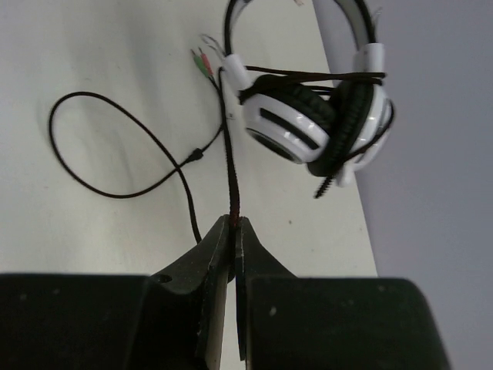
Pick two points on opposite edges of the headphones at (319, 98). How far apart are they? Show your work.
Actual size ≈ 13.9 cm
Edges: (239, 98), (388, 98)
Apparent size = 388 - 239 = 149 px
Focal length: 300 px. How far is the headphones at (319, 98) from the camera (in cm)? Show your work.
Distance from the camera = focal length · actual size / apparent size = 300 · 13.9 / 149 = 28.0 cm
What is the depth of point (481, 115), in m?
0.474
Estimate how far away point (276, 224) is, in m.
0.521
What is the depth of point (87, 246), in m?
0.354
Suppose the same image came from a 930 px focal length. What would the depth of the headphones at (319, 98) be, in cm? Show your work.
Distance from the camera = focal length · actual size / apparent size = 930 · 13.9 / 149 = 86.8 cm
